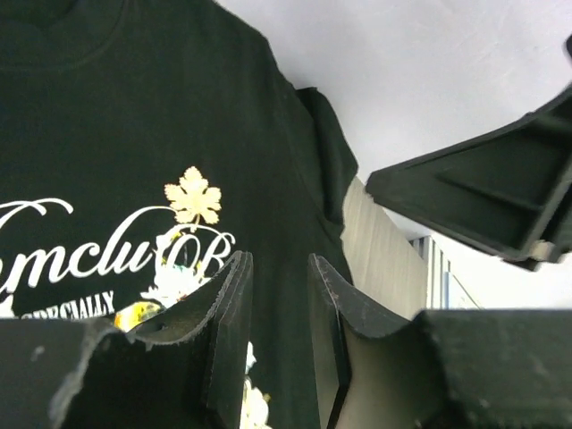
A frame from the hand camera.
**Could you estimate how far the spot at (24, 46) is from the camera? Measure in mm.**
Approximately 178 millimetres.

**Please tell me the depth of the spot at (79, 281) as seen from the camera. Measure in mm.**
Approximately 170 millimetres.

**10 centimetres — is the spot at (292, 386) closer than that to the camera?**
Nope.

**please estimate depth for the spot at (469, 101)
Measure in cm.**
Approximately 37.6 centimetres.

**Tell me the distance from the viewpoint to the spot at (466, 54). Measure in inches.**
Approximately 13.6 inches.

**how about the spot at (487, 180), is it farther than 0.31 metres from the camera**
Nope.

